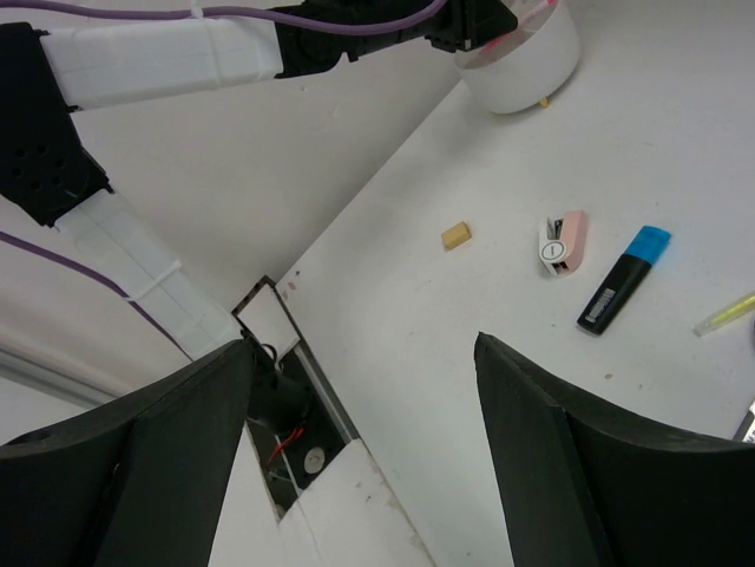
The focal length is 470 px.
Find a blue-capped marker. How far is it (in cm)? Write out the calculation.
Position in the image: (651, 241)
Endpoints: (586, 330), (660, 229)
Apparent size = √((660 − 586)² + (330 − 229)²) = 125 px
Real size ≈ 10.7 cm
Depth = focal length × real size ÷ apparent size = 470 × 10.7 ÷ 125 = 40.2 cm
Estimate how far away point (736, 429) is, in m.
0.298
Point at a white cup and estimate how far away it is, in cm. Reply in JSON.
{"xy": [517, 70], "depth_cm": 55.4}
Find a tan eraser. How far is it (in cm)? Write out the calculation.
Position in the image: (457, 235)
Endpoints: (443, 243), (469, 228)
Apparent size = √((469 − 443)² + (243 − 228)²) = 30 px
Real size ≈ 3.5 cm
Depth = focal length × real size ÷ apparent size = 470 × 3.5 ÷ 30 = 54.8 cm
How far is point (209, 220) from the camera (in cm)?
75.3
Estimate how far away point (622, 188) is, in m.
0.457
